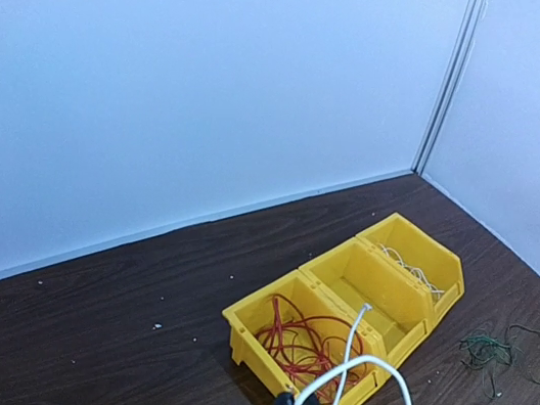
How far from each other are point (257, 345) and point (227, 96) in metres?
0.375

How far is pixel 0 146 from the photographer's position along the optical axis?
1.235 feet

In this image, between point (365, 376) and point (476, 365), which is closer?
point (365, 376)

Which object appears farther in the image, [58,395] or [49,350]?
[49,350]

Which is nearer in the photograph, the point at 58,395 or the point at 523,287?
the point at 58,395

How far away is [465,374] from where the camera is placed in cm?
40.1

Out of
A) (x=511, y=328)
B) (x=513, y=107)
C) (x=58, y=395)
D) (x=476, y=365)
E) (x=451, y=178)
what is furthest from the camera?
(x=451, y=178)

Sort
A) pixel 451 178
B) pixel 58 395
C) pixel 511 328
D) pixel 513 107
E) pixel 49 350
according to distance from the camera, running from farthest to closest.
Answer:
pixel 451 178 > pixel 513 107 > pixel 511 328 > pixel 49 350 > pixel 58 395

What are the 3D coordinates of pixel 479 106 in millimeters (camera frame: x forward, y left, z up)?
(729, -516, 250)

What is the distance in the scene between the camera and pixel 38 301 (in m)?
0.421

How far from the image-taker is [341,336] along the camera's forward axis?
1.272ft

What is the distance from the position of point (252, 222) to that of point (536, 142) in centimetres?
65.9

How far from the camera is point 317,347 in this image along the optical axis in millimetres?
423

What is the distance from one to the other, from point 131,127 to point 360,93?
0.446 m

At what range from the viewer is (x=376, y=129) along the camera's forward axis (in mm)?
755

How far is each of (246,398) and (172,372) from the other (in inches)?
3.83

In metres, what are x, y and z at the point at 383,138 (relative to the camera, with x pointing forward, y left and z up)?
(0.785, -0.268, 0.156)

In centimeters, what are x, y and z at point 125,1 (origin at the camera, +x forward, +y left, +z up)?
(36.9, 18.8, 26.0)

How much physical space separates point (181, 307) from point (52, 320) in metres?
0.194

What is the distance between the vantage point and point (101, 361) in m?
0.370

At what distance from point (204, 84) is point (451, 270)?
493mm

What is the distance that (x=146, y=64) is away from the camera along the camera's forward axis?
1.428 ft

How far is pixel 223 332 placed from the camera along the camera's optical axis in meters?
0.435
